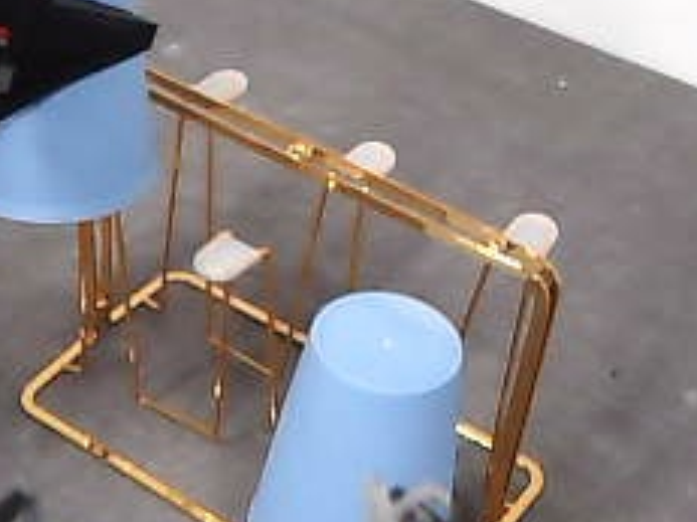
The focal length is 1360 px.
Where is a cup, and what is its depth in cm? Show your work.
Location: (369, 414)
Opposite edges: (278, 423), (449, 480)
Apparent size = sqrt((449 - 278)**2 + (480 - 423)**2) = 180 px
Actual size ~ 6.9 cm
Depth = focal length * actual size / apparent size = 1360 * 6.9 / 180 = 52.1 cm
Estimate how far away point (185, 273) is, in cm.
72.4
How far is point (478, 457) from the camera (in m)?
0.642
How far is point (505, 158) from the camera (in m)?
0.824
